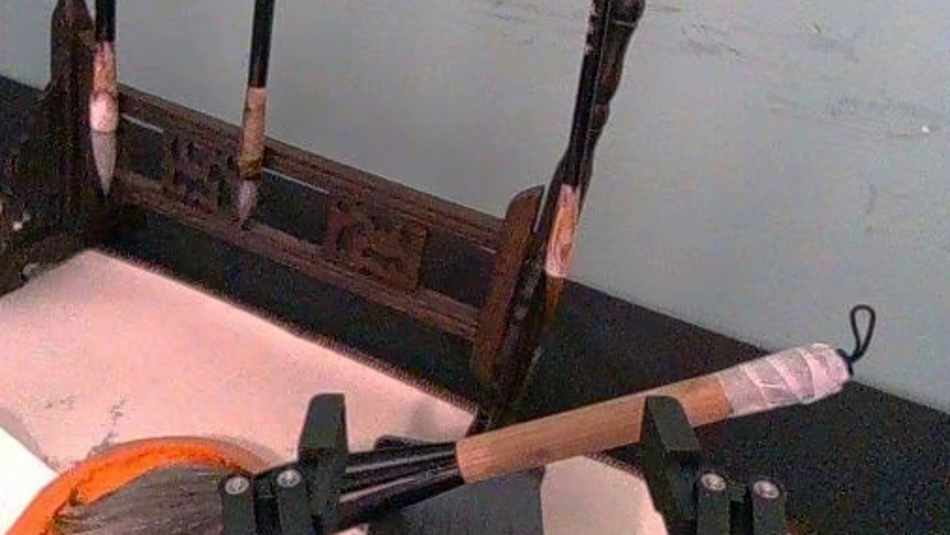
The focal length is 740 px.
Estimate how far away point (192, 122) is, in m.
0.342
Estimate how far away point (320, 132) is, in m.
0.519
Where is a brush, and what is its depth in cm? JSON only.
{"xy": [151, 532], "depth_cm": 23.7}
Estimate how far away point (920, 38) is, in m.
0.367
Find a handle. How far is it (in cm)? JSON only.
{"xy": [806, 372], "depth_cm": 20.5}
